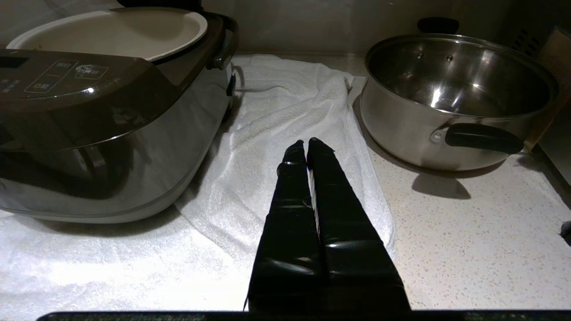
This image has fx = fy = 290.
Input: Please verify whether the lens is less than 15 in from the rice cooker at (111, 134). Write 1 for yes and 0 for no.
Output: 1
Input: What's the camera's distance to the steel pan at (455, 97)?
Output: The depth is 49.5 cm.
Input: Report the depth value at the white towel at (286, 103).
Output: About 52.6 cm.
